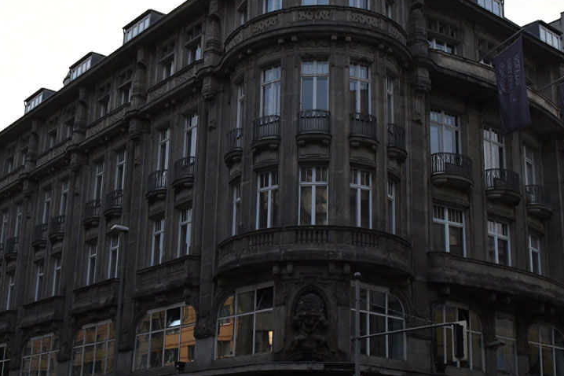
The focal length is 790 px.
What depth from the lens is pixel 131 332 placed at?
40014 millimetres

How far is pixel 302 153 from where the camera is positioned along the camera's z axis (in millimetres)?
34052

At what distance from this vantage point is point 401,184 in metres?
35.9

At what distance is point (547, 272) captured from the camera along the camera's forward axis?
42.9 meters

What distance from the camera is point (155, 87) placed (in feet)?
146

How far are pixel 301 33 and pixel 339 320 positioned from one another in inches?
508

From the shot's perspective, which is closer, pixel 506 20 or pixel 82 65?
pixel 506 20

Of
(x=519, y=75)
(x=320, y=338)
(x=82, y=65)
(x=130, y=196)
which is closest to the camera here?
(x=320, y=338)

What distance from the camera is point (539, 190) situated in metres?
42.7

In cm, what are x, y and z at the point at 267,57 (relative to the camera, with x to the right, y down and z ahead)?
(-67, -595, 3617)

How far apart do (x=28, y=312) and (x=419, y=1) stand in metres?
30.2

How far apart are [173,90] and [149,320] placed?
1222 centimetres

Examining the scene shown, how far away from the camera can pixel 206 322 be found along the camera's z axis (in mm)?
35185

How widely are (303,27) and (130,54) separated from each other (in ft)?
54.0

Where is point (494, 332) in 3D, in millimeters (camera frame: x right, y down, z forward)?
(10110, 6860, 37415)

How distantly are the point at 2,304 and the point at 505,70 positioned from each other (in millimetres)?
36648

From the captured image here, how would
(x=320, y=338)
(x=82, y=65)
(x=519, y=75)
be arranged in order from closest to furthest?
1. (x=320, y=338)
2. (x=519, y=75)
3. (x=82, y=65)

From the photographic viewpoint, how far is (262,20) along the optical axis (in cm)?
3686

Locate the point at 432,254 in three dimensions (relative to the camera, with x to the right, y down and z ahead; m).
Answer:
(6.84, 3.02, 35.84)

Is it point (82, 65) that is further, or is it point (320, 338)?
point (82, 65)

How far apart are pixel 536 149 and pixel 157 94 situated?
71.1 feet

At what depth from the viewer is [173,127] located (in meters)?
42.5
